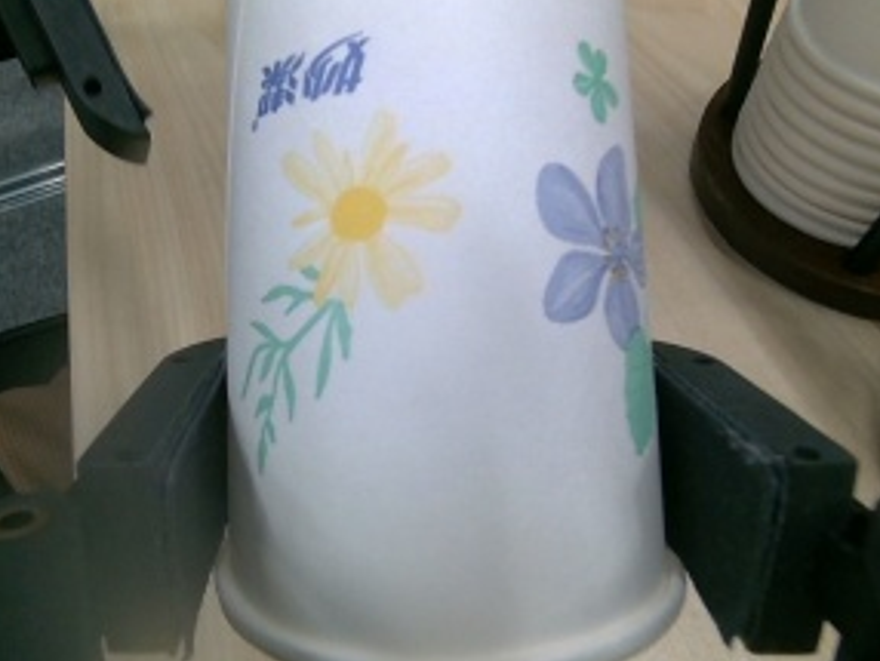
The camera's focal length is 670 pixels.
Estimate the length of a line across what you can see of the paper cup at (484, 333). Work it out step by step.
Actual size ≈ 4.4 cm
Edge pixels: (229, 333), (647, 333)
Apparent size = 647 - 229 = 418 px
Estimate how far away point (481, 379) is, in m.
0.062
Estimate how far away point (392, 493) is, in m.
0.063
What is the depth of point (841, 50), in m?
0.149
